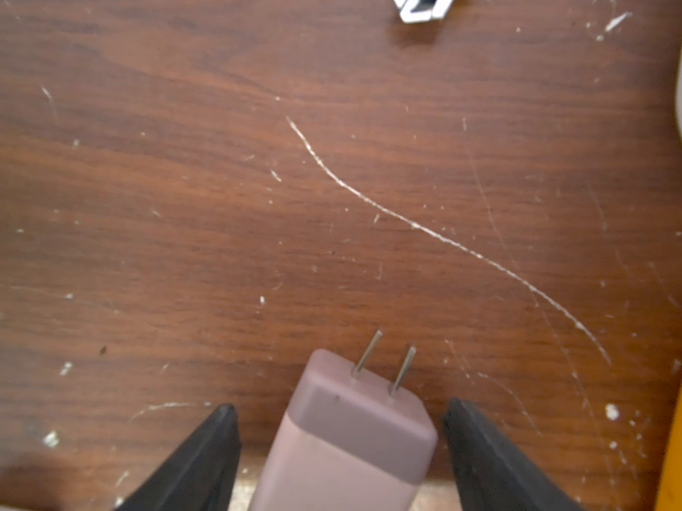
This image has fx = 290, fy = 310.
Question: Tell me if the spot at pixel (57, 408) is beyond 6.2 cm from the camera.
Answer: Yes

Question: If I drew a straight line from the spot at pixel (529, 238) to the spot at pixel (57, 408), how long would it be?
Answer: Approximately 19.1 cm.

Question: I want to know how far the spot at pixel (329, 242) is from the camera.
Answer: About 11.3 cm from the camera.

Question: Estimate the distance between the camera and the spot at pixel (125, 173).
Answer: 11.5 cm, roughly.

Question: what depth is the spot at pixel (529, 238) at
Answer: The camera is 11.0 cm from the spot at pixel (529, 238).

